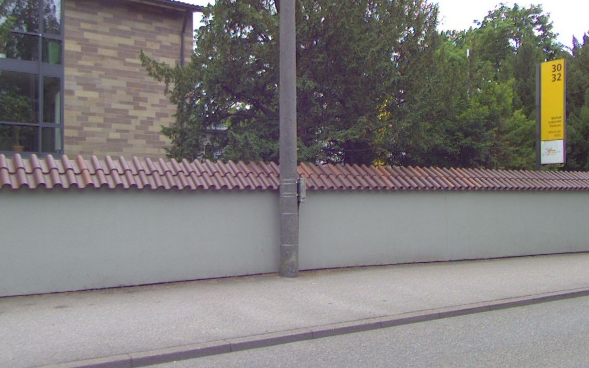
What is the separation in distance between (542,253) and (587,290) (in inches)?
175

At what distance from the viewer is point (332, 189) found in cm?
1005

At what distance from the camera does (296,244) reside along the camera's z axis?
31.3 ft

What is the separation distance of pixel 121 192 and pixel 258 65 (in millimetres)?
5551

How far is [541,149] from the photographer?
1449 cm

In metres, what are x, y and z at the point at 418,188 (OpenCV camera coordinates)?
(2.55, 0.09, 11.28)

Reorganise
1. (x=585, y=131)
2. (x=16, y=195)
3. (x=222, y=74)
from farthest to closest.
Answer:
1. (x=585, y=131)
2. (x=222, y=74)
3. (x=16, y=195)

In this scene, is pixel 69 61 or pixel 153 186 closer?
pixel 153 186

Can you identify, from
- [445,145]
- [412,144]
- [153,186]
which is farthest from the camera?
[445,145]

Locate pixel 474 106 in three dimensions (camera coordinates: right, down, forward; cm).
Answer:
(466, -196, 1425)

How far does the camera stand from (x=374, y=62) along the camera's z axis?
433 inches

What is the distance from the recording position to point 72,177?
7.41 meters

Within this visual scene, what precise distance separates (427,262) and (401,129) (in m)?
2.85

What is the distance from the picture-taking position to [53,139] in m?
18.6

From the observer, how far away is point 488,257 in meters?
12.1

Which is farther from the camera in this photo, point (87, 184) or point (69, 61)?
point (69, 61)

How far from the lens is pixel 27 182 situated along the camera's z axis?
7.04m

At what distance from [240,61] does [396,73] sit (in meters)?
4.43

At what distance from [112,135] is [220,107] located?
26.2ft

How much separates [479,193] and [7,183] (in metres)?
9.70

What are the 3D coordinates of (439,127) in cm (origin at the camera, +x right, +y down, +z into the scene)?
(346, -132, 1307)

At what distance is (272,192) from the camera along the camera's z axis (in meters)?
9.31

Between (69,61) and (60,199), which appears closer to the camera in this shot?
(60,199)
